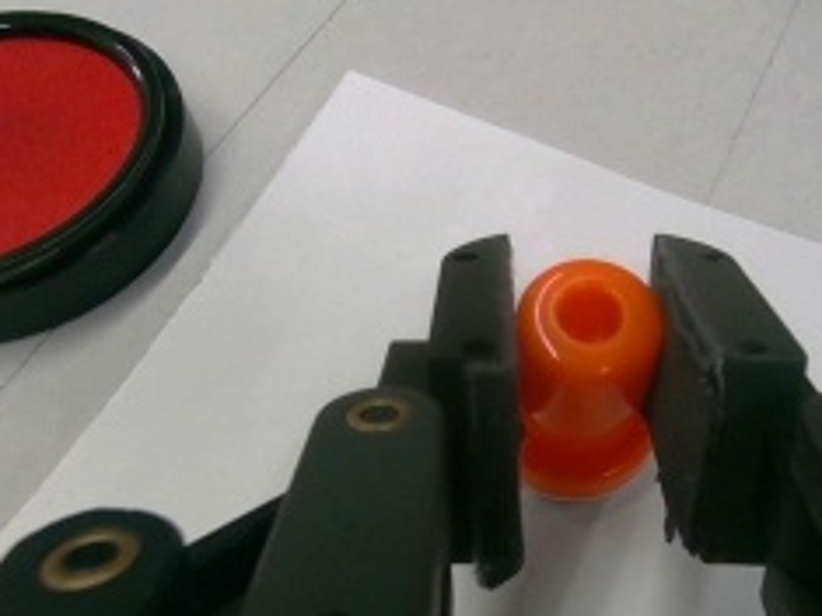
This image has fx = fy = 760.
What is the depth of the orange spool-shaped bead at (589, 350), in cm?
10.3
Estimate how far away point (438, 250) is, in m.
0.133
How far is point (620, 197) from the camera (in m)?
0.139
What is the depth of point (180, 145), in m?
0.133
